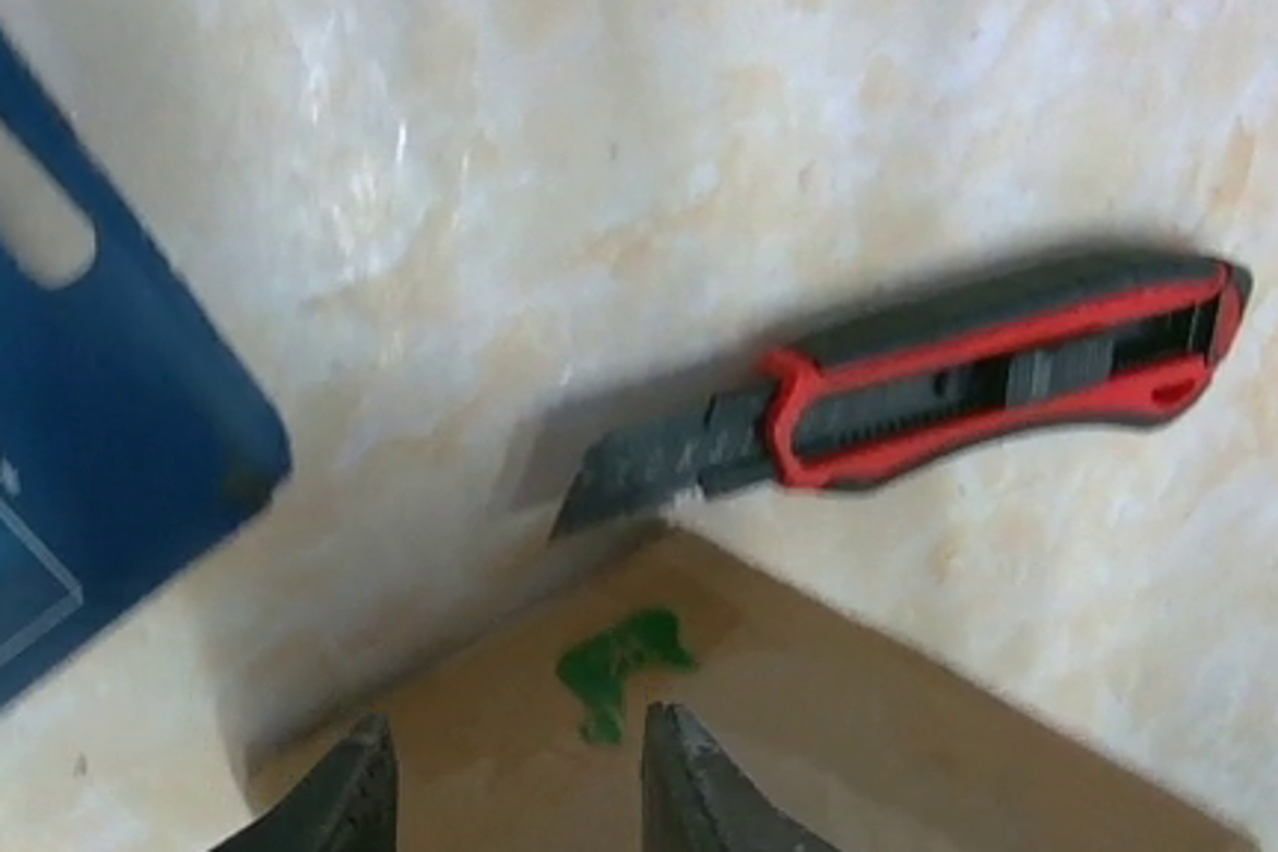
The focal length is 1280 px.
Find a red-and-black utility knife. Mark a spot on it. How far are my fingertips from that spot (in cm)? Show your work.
Where the fingertips would meet: pixel (527, 737), depth ≈ 14.9 cm
Red-and-black utility knife: pixel (1084, 335), depth ≈ 26.1 cm
Forward = object depth - fingertip depth = 26.1 - 14.9 = 11.2 cm
Right of the fingertips ≈ 11.4 cm
Down from the fingertips ≈ -6.8 cm
Straight-line distance = sqrt(forward^2 + right^2 + down^2) = sqrt(11.2^2 + 11.4^2 + (-6.8)^2) = 17.4 cm
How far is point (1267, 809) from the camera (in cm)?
44.8
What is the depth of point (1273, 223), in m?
0.312
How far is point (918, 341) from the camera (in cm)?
23.9
